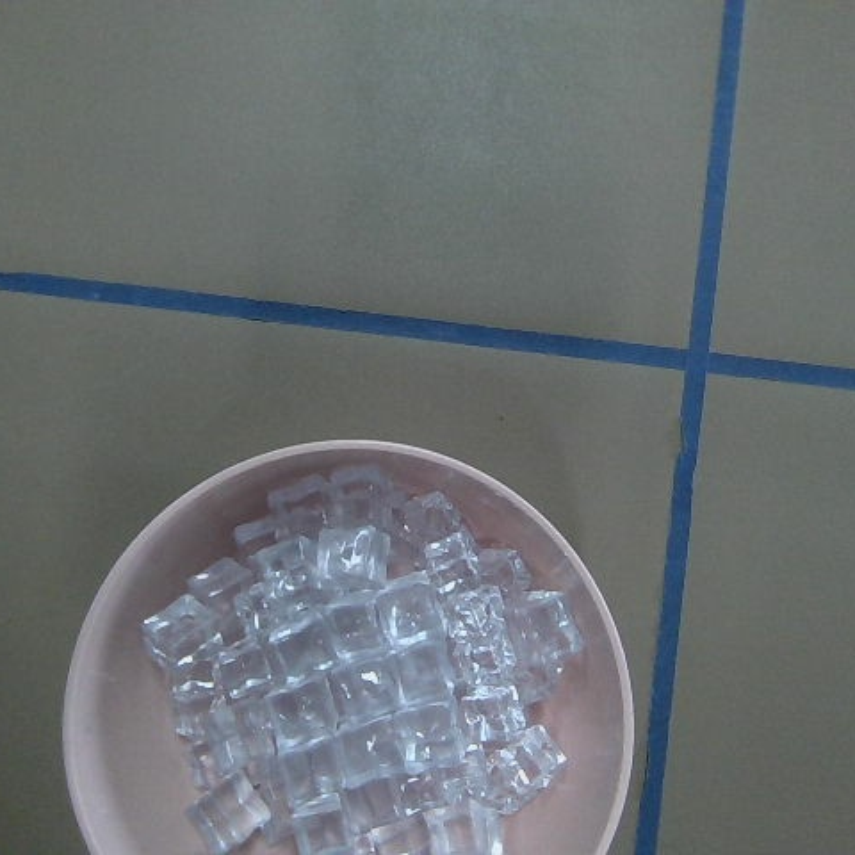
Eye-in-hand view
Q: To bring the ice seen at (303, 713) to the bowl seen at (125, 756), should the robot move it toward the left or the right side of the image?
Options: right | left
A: left
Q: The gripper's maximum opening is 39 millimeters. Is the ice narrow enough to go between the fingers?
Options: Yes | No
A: Yes
